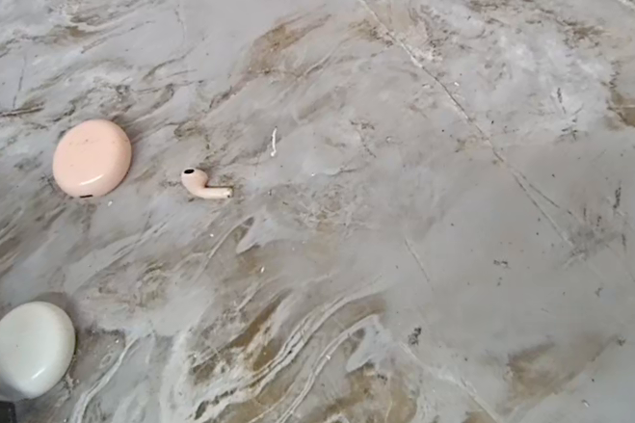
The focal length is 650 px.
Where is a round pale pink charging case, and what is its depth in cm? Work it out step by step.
Position in the image: (94, 146)
Endpoints: (53, 158), (130, 158)
Size in the image = 130 - 53 = 77 px
True size ≈ 5.1 cm
Distance = focal length × true size / size in the image = 650 × 5.1 / 77 = 43.1 cm
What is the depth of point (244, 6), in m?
0.466
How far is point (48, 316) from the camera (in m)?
0.366
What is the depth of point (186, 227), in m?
0.395
